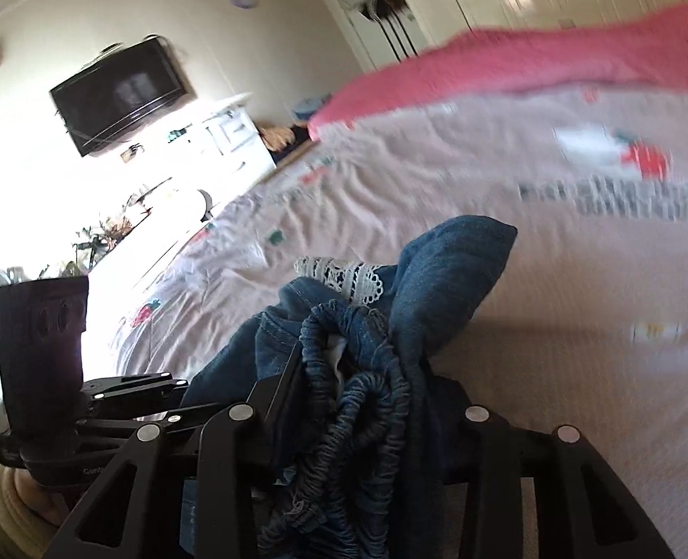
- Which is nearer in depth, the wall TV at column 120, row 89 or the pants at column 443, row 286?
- the pants
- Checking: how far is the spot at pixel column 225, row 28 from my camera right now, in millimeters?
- 1687 mm
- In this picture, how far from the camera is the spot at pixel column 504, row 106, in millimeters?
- 452 mm
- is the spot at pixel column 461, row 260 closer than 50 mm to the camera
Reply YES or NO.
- NO
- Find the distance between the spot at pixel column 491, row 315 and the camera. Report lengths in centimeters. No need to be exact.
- 19 cm
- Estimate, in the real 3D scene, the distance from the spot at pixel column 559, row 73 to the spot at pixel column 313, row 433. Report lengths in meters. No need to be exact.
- 0.68 m
